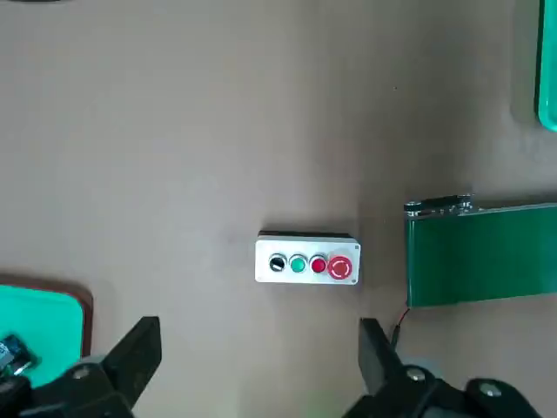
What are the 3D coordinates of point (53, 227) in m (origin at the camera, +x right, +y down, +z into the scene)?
(-0.406, 0.025, 0.600)

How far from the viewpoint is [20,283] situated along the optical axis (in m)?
0.617

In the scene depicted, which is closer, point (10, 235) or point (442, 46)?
point (442, 46)

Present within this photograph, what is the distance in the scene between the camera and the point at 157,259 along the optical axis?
2.016 feet

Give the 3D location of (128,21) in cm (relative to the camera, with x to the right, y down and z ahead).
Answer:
(-24.6, -31.2, 54.2)

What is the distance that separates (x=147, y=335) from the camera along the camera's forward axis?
0.128 m

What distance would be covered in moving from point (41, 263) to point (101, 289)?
0.117 metres

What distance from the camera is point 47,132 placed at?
57.1 cm

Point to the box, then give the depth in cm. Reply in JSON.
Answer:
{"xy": [306, 261], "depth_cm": 54.3}

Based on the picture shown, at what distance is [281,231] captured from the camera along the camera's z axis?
23.97 inches

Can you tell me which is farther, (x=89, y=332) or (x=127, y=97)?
(x=89, y=332)

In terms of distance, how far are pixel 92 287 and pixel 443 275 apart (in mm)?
626

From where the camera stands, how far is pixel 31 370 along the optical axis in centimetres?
63.3

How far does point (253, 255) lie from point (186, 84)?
0.317 metres

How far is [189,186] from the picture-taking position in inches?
23.31

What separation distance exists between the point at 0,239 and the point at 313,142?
0.586 metres

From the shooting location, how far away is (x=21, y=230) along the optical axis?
1.969 ft

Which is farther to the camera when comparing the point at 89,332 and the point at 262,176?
the point at 89,332
